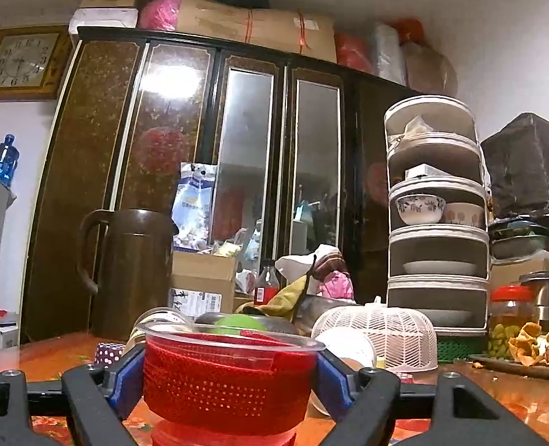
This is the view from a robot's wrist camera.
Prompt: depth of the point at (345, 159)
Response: 153 cm

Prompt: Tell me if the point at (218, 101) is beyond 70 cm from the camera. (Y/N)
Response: Y

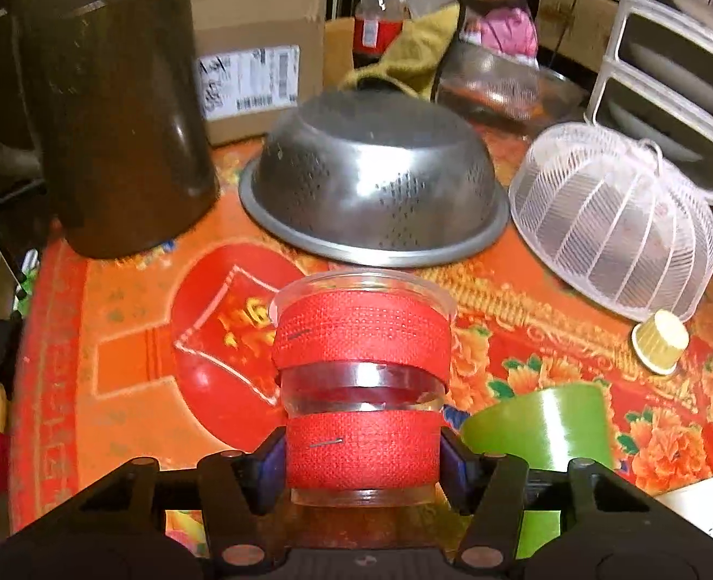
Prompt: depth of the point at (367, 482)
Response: 11 cm

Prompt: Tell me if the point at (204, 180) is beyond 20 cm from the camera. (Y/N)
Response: Y

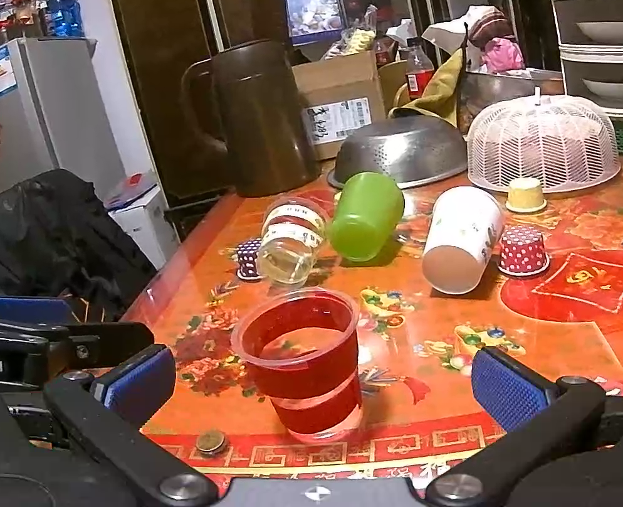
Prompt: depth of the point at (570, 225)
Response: 44 cm

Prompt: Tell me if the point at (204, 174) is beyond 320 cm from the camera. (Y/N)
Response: N

